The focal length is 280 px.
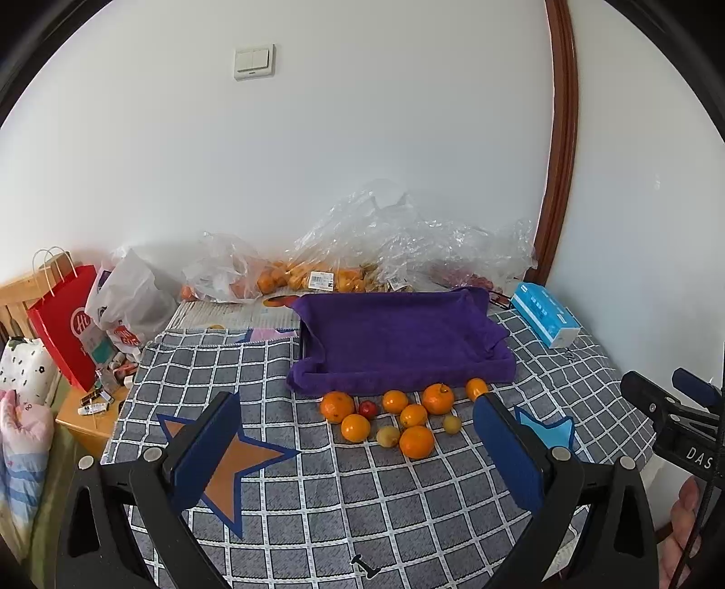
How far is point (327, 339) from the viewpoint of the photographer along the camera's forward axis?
0.453 meters

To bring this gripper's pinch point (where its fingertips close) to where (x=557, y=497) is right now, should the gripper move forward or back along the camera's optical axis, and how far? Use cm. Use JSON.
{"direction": "back", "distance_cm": 8.5}

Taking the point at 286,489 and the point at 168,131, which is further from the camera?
the point at 168,131

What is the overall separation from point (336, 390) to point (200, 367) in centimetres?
22.2

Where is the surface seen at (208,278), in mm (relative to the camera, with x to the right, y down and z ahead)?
(-276, -68, 460)

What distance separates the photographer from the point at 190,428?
0.250ft

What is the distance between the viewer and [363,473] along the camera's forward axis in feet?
0.876

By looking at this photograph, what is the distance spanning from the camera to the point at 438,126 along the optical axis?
508mm

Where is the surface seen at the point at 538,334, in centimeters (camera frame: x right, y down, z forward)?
(36.3, 3.9, 47.3)

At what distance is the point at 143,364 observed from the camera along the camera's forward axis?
35.9 cm

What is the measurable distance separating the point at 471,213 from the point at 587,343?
0.432 meters

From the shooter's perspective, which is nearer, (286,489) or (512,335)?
(286,489)

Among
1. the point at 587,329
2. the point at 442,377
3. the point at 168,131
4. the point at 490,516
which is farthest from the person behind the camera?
the point at 587,329

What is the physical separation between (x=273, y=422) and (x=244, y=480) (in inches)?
3.38

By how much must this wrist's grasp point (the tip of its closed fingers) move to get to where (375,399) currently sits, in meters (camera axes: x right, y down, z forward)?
(0.024, 0.078, 0.230)

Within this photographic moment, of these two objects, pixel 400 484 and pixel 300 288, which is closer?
pixel 400 484

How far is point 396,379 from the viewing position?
35.8cm

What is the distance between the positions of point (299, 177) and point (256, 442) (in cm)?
51.4

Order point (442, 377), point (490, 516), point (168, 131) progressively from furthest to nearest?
point (168, 131) → point (442, 377) → point (490, 516)

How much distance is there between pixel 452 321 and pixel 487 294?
0.398ft

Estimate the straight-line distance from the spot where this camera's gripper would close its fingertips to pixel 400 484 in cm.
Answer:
19.8

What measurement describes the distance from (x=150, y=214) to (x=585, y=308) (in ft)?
3.748

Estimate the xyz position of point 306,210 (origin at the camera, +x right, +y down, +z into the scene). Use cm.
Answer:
(-11.4, -23.2, 58.5)

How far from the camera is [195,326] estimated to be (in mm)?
459

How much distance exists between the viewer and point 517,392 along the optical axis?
1.204 ft

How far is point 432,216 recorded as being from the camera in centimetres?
62.9

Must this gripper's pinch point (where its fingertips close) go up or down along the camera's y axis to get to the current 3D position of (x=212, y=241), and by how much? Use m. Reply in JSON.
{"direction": "up", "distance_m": 0.159}
